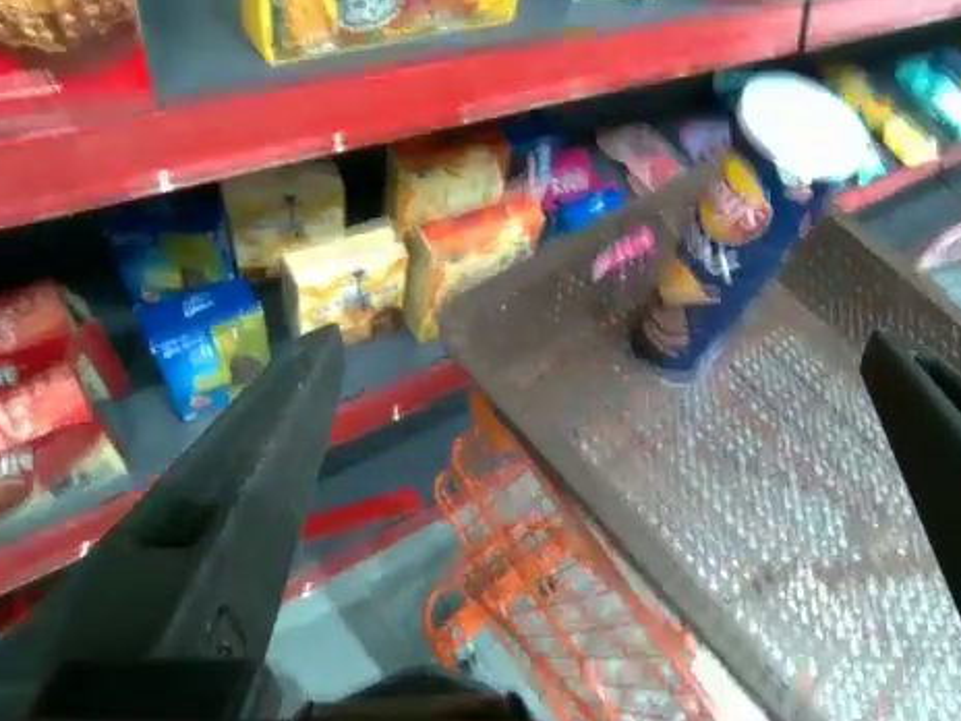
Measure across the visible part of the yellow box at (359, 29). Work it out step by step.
Real size ≈ 14.4 cm
Edge pixels: (245, 29), (477, 29)
Size in pixels = 477 - 245 = 232 px
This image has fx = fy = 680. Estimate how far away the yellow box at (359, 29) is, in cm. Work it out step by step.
Depth = focal length × real size / size in pixels = 680 × 14.4 / 232 = 42.2 cm
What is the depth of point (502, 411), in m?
0.39
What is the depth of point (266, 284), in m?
0.73
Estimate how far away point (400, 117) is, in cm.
43.3
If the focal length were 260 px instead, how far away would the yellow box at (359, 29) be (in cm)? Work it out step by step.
Depth = focal length × real size / size in pixels = 260 × 14.4 / 232 = 16.1 cm
